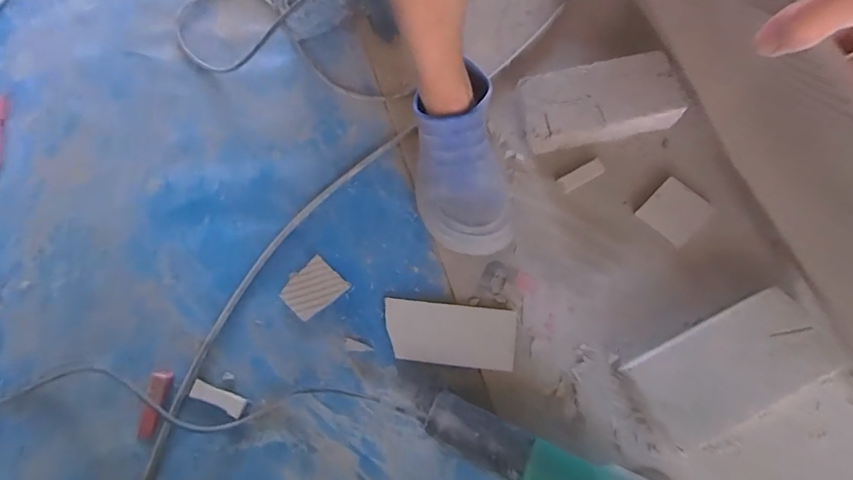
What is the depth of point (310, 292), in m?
0.555
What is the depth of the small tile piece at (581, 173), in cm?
57.2
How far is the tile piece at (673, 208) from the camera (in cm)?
54.6
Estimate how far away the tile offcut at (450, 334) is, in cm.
52.0
